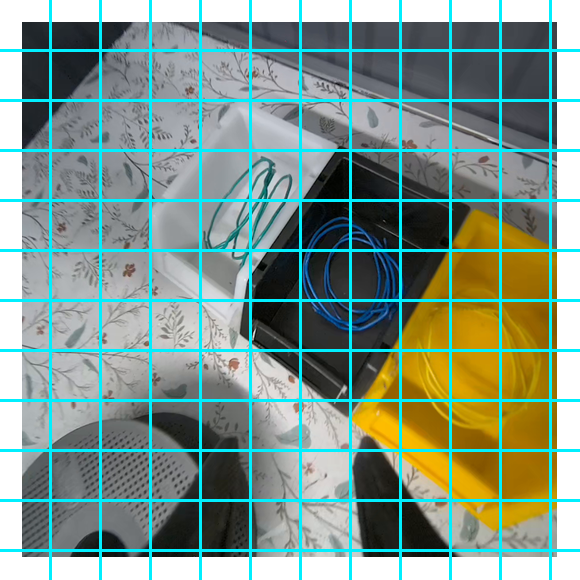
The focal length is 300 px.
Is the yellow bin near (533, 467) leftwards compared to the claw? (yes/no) no
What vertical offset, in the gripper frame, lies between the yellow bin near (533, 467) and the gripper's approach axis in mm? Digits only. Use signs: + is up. -110
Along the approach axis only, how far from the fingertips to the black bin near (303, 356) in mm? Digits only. 140
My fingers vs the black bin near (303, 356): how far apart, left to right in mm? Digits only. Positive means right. 6
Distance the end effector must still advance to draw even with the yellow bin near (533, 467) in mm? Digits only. 66
